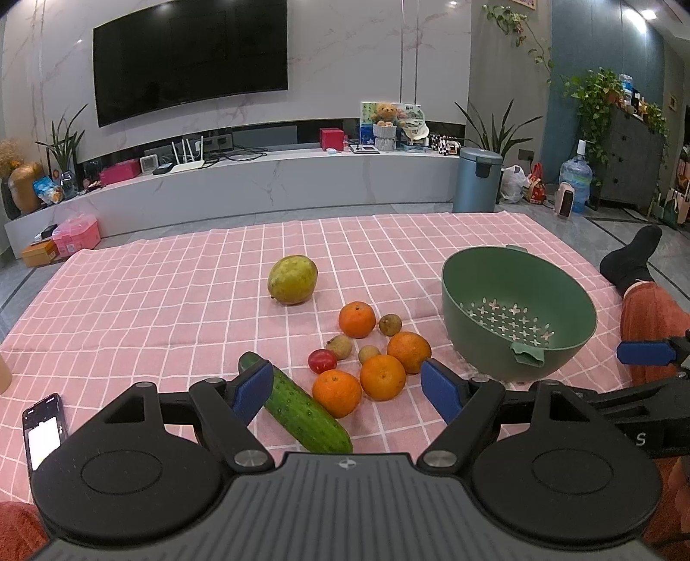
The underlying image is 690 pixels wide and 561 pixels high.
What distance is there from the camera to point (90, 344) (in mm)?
344

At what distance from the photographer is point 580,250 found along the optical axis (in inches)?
58.01

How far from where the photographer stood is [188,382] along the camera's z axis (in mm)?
314

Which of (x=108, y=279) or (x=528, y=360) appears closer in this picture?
(x=528, y=360)

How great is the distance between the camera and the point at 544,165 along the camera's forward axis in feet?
6.99

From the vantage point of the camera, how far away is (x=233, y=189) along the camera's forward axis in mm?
1634

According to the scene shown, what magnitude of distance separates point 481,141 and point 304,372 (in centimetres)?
206.9

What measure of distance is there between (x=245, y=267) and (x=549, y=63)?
262.1 centimetres

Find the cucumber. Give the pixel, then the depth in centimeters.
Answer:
[302,408], 25.8 centimeters

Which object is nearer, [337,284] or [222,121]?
[337,284]

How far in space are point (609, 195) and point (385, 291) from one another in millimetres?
2822

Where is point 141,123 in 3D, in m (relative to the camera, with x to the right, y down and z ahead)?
(-1.258, -1.027, 1.483)

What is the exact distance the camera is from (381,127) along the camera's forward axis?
168.7cm

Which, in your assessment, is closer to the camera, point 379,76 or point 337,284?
point 337,284

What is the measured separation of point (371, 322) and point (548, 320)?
0.798 feet

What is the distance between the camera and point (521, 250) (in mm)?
391

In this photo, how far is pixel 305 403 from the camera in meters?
0.26

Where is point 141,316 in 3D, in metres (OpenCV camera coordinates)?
(-0.301, 0.037, 0.402)
